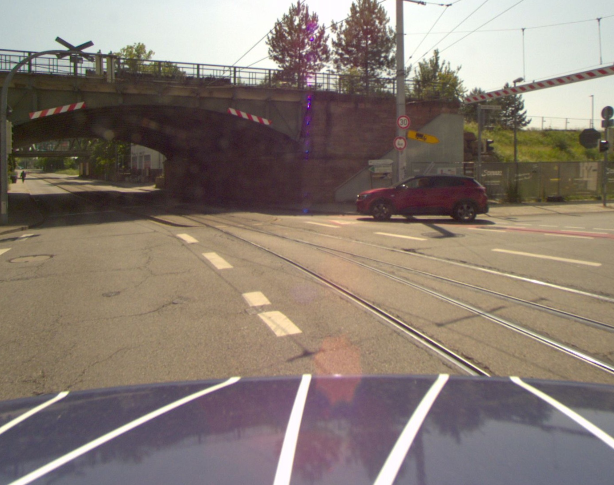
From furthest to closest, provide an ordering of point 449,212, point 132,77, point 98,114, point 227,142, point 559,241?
point 227,142 > point 98,114 > point 132,77 > point 449,212 > point 559,241

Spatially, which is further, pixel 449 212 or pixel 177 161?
pixel 177 161

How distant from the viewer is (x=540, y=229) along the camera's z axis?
11800mm

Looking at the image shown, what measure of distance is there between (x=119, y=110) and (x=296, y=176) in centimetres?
946

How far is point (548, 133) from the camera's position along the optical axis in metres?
41.6

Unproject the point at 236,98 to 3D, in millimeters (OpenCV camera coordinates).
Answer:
(-3420, -6984, 18829)

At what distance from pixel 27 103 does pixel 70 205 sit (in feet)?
25.0

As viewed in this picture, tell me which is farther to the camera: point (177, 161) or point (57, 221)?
point (177, 161)

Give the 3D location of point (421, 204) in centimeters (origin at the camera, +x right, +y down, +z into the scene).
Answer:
(377, -131, 1329)

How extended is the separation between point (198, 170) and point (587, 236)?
28366 mm

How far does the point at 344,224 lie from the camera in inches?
525

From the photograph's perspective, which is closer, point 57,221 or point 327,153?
point 57,221

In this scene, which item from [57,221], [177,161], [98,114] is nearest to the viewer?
[57,221]

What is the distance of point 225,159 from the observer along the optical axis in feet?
91.8

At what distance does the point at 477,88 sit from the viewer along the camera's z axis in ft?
175

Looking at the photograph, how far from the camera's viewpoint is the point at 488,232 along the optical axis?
11.5 metres

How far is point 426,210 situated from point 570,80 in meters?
5.57

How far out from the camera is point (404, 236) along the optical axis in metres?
10.4

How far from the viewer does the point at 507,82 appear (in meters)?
60.5

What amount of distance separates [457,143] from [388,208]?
11893 mm

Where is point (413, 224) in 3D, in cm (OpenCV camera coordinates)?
(347, -63, 1326)

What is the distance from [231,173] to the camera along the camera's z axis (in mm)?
27896

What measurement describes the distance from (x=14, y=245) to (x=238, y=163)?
1706 cm
